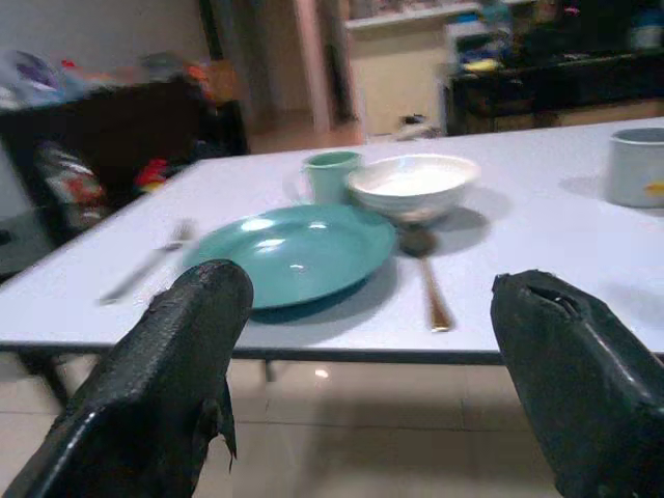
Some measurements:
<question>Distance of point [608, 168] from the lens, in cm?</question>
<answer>52.2 centimetres</answer>
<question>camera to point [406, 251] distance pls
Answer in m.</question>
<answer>0.453 metres</answer>
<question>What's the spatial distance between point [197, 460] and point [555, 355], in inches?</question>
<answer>2.5 inches</answer>
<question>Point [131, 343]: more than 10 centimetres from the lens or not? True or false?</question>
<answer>false</answer>
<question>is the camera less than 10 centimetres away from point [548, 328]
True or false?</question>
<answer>true</answer>
